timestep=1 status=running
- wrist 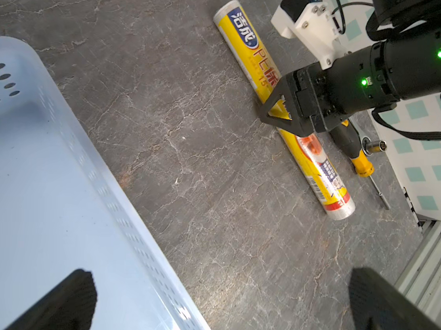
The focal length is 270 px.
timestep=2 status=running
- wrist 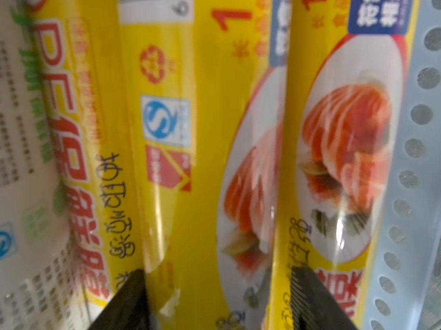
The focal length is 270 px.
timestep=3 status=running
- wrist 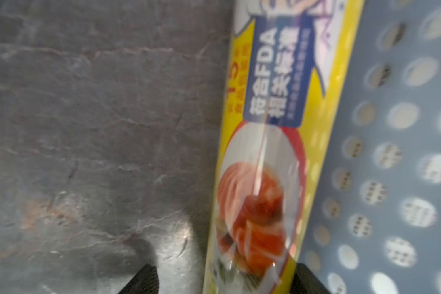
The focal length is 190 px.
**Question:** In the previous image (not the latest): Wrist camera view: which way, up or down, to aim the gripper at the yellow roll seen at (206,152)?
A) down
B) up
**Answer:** B) up

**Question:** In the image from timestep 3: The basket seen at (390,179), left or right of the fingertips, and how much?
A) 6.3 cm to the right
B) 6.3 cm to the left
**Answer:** A) 6.3 cm to the right

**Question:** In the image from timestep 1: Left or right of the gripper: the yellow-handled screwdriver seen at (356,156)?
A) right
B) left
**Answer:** A) right

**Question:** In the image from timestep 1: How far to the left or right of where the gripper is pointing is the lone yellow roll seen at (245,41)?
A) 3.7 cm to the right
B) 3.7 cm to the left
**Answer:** A) 3.7 cm to the right

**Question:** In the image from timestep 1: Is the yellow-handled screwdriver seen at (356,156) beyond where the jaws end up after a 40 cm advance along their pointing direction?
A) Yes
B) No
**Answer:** B) No

